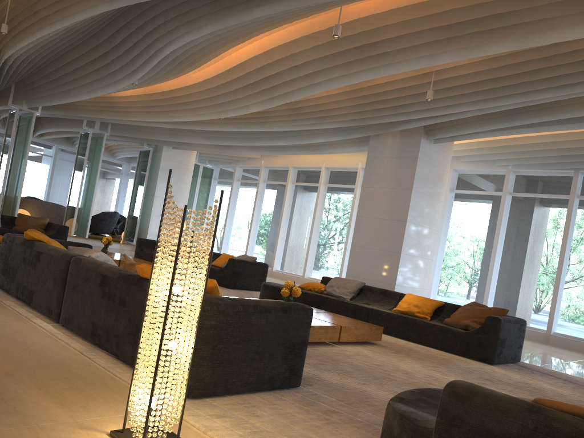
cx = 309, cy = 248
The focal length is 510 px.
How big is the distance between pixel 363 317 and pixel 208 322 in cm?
471

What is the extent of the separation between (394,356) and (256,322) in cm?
274

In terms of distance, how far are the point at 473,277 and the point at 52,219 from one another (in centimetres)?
1340

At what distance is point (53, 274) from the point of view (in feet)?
13.9

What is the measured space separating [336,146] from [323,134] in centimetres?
88

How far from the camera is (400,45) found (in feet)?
20.8

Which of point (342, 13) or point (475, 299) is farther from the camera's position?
point (475, 299)

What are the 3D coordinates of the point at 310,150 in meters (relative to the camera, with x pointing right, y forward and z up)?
(0.03, 13.12, 2.53)

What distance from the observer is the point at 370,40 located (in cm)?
652

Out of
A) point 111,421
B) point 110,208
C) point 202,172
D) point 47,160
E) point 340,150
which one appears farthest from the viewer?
point 110,208

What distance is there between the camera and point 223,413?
2.71 meters

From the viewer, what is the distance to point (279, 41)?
7548 mm

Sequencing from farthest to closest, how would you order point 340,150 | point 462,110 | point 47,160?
point 47,160
point 340,150
point 462,110

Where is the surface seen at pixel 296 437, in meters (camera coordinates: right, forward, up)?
(-0.06, 2.55, -0.95)

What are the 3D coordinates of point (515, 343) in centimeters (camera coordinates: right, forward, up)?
(259, 635, -119)

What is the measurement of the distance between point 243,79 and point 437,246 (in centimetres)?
585

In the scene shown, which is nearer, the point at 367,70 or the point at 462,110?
the point at 367,70

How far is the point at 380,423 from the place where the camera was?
302 cm

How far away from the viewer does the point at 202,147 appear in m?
15.6

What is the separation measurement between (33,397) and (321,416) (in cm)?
153

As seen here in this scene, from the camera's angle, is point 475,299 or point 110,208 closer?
point 475,299

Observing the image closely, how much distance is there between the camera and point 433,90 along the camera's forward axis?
7.51m

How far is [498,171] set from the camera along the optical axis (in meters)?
11.3
